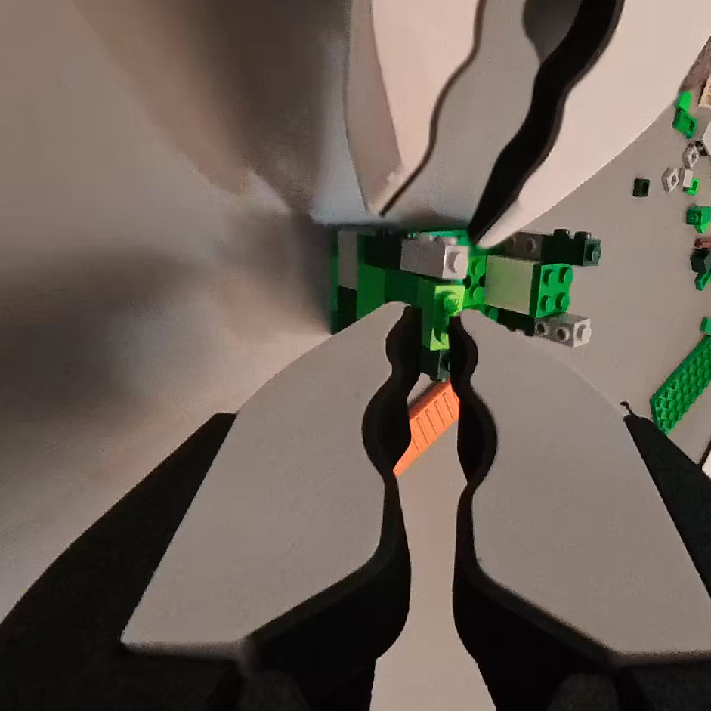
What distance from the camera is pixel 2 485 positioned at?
14.8 cm

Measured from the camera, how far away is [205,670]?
0.208 ft

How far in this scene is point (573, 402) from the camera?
9.3 cm

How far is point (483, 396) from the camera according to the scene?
9.7 centimetres

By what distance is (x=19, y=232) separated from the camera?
13.8cm

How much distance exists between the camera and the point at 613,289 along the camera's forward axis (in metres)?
0.270

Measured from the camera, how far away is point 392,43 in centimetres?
11.4

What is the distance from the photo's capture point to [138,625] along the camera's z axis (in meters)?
0.068

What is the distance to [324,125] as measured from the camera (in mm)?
169
